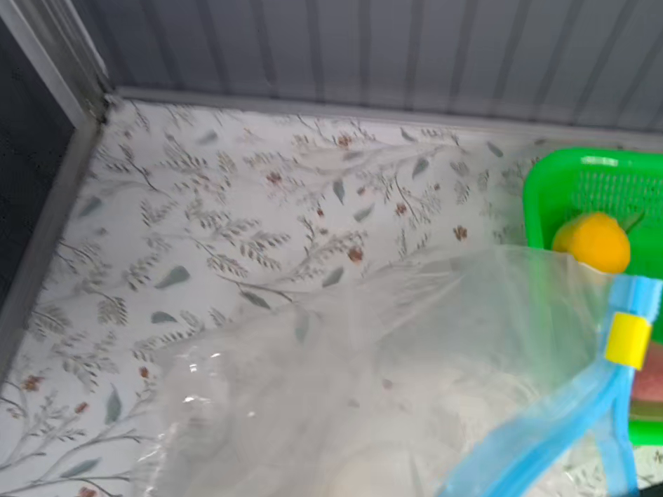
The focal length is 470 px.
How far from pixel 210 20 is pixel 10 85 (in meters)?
0.20

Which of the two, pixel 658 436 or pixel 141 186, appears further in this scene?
pixel 141 186

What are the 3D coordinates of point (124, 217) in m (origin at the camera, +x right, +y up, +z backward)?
(-0.197, 0.027, -0.536)

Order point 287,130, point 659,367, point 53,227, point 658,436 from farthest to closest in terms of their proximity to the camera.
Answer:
point 287,130 > point 53,227 > point 659,367 > point 658,436

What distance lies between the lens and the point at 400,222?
20.22 inches

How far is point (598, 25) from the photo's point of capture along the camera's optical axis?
47.4cm

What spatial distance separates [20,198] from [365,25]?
1.282 feet

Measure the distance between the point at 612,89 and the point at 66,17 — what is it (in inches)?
23.92

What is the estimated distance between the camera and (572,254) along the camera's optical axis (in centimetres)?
39.8

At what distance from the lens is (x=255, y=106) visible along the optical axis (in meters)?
0.61

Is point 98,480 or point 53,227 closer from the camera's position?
point 98,480

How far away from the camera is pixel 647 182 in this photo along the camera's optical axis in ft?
1.38

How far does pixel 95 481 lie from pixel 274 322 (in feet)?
0.58

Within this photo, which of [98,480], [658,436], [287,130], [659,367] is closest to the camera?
[658,436]

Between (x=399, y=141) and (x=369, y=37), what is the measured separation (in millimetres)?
110

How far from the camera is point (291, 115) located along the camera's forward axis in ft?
1.96

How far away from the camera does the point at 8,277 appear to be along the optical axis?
54.9cm

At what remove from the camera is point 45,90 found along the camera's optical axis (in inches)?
22.99

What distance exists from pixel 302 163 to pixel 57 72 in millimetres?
261

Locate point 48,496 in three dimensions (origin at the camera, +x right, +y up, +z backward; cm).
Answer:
(-20.8, -17.9, -40.9)

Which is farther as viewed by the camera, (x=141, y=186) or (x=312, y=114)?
(x=312, y=114)

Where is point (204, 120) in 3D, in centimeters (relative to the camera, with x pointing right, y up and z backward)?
(-13.6, 13.5, -59.9)

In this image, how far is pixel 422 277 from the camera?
49.2cm
